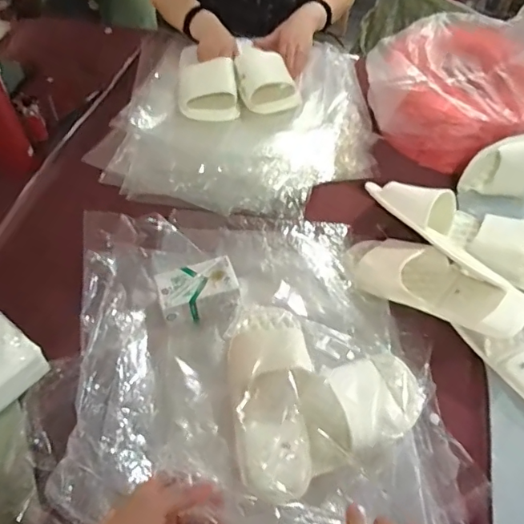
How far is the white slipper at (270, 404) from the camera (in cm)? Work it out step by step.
Edges: (270, 307), (270, 500)
Real size across the line of sight ≈ 22.5 cm
Apparent size = 500 - 307 = 193 px
Focal length ≈ 480 px
Distance = focal length × real size / apparent size = 480 × 22.5 / 193 = 56.0 cm
